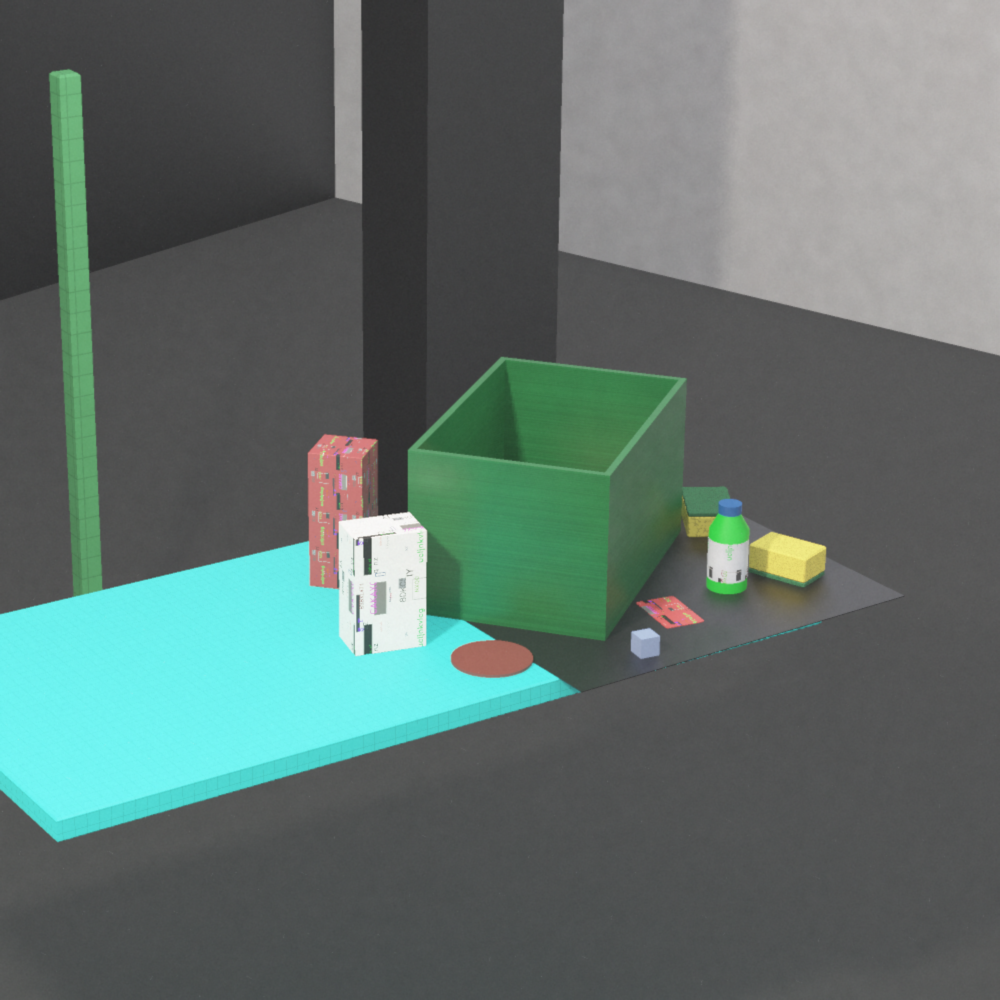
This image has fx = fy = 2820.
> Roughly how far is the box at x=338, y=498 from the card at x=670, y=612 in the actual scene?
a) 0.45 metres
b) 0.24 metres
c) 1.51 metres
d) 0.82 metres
a)
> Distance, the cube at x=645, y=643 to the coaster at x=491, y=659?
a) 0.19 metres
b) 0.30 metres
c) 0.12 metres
a)
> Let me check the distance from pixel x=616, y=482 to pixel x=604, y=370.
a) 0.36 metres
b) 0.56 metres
a)
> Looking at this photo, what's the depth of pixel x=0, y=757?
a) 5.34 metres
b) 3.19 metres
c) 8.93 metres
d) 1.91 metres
b)
